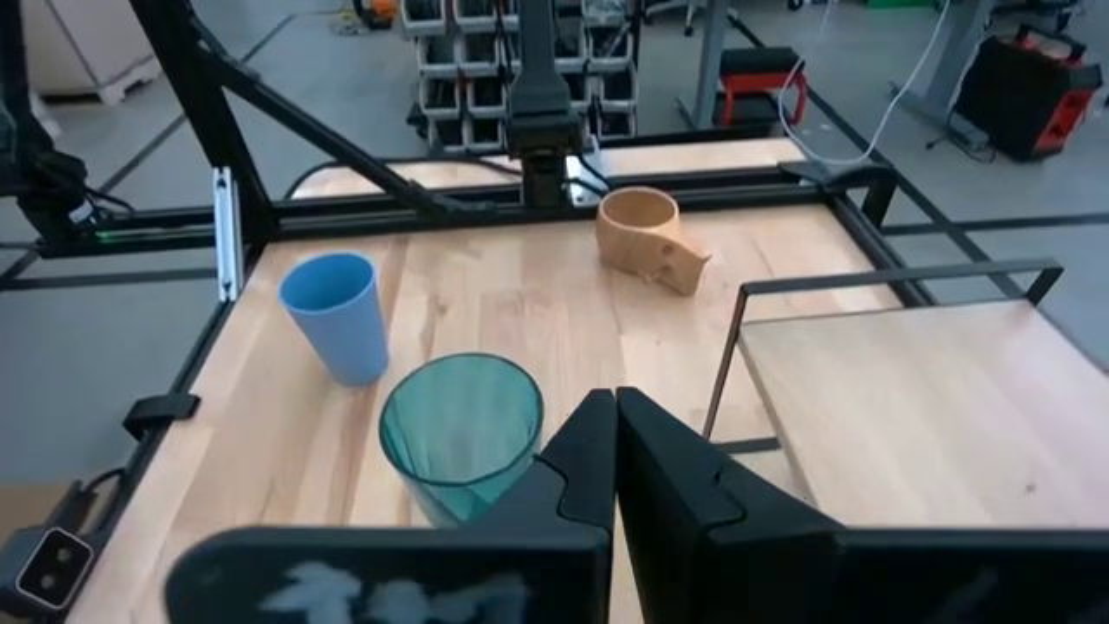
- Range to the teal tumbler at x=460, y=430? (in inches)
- Maybe 14.2 inches.
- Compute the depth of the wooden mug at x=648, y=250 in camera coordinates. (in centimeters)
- Roughly 59.5 centimeters.
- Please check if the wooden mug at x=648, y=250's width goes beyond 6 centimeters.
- yes
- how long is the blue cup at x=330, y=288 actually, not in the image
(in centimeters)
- It comes to about 11.9 centimeters.
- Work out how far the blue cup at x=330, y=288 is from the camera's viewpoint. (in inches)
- The camera is 20.2 inches from the blue cup at x=330, y=288.
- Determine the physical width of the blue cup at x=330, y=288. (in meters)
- Probably around 0.070 meters.
